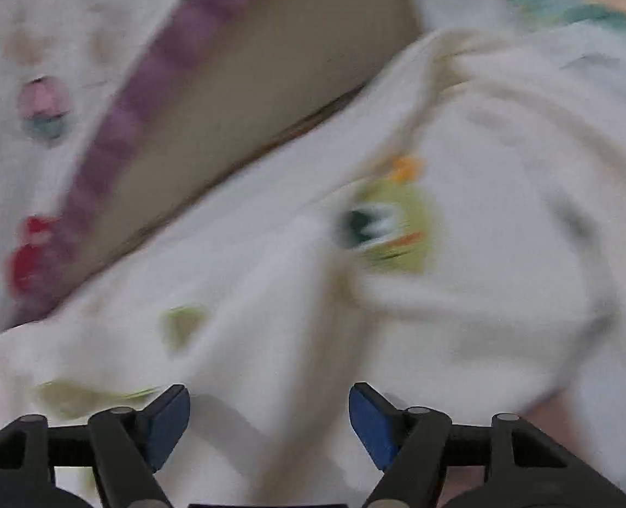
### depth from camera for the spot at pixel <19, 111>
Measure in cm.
34.3 centimetres

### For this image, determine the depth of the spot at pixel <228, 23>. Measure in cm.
31.0 centimetres

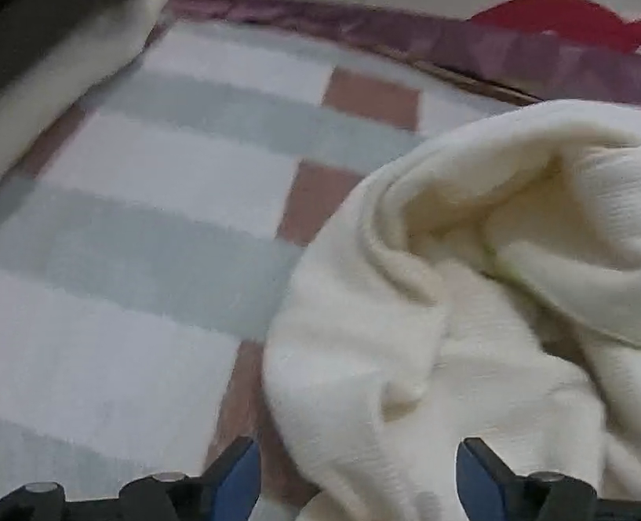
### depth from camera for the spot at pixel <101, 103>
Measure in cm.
36.9 centimetres

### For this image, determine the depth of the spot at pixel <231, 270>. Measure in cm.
29.4 centimetres

